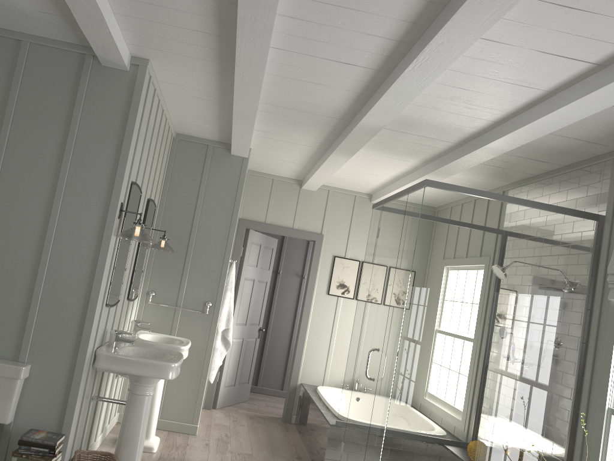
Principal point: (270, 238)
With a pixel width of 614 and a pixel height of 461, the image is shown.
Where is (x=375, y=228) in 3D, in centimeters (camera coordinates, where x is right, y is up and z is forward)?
(88, 9, 439)

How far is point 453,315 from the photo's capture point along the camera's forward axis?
3355mm

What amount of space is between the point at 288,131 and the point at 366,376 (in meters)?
2.04

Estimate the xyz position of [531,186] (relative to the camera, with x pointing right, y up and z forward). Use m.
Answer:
(2.17, 0.43, 4.39)

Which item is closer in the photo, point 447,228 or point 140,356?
point 447,228

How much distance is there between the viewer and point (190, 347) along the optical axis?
5.03 metres

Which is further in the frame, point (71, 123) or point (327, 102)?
point (327, 102)

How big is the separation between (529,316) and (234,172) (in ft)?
9.57

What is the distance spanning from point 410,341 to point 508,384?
2.25 feet

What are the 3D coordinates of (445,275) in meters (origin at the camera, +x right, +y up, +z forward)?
(1.12, -0.23, 3.37)

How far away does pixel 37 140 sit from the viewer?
3.30 meters

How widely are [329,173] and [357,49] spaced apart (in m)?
2.49

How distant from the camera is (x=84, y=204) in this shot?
10.8 ft

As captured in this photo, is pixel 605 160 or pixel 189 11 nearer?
pixel 189 11

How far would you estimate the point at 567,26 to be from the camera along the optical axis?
217 centimetres

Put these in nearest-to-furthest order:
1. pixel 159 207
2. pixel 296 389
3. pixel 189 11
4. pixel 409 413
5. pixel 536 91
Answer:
pixel 189 11 < pixel 536 91 < pixel 409 413 < pixel 159 207 < pixel 296 389

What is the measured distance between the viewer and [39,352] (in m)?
3.22

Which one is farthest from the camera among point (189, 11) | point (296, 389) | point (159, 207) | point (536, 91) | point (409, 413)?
point (296, 389)

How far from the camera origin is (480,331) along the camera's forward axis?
3363 mm

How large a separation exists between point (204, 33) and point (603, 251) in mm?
2797

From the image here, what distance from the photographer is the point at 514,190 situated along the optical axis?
4.66m

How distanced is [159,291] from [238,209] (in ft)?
3.58

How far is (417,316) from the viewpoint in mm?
3337
